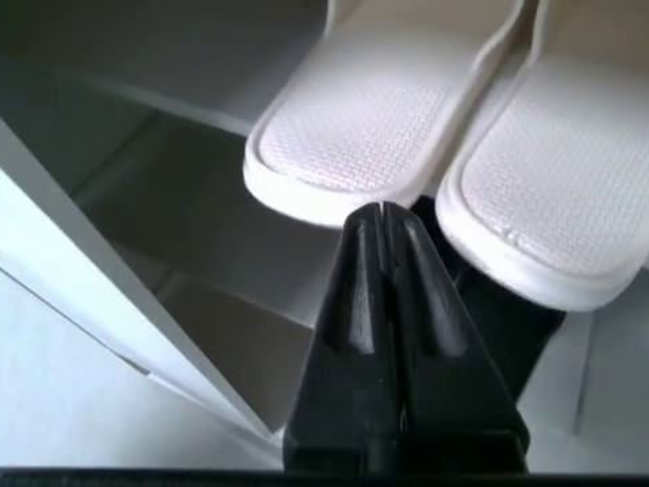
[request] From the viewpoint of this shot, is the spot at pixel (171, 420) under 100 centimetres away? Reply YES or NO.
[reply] YES
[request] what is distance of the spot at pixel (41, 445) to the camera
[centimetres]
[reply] 70.6
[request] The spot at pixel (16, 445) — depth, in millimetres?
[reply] 712
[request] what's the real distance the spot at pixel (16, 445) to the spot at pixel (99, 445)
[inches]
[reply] 5.4
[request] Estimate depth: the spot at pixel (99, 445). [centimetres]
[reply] 69.1
